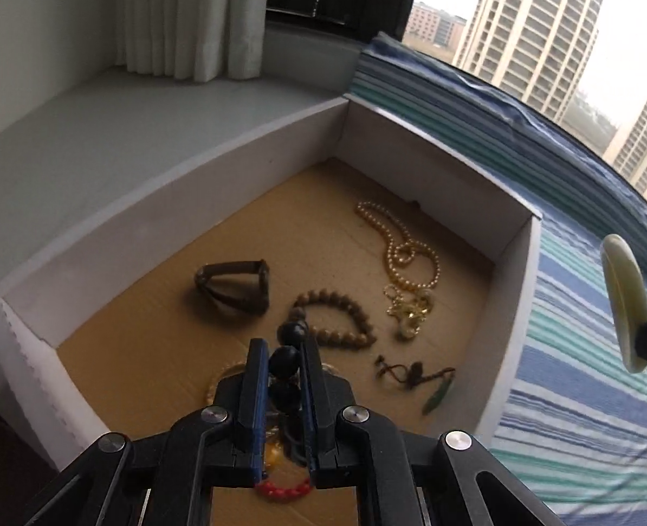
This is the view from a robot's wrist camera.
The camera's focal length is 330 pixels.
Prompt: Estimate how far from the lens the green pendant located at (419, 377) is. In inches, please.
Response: 11.2 inches.

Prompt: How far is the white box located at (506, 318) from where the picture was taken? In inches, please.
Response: 10.3 inches.

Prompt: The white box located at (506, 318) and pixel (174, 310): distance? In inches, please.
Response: 11.6 inches.

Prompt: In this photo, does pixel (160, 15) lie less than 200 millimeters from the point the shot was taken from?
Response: No.

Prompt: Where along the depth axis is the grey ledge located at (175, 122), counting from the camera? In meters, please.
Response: 0.475 meters.

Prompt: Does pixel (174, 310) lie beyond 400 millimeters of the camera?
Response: No.

